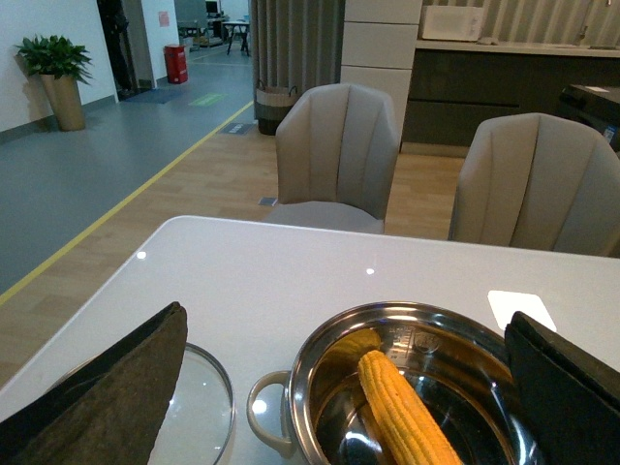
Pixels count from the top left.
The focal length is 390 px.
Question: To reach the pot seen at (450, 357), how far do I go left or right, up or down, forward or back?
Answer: 143 mm right, 246 mm down and 214 mm forward

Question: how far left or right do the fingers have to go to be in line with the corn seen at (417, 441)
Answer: 84 mm right

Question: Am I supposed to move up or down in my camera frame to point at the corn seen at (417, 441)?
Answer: down

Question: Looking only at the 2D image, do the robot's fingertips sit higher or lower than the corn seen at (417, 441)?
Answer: higher

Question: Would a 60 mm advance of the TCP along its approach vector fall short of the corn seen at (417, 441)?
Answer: yes

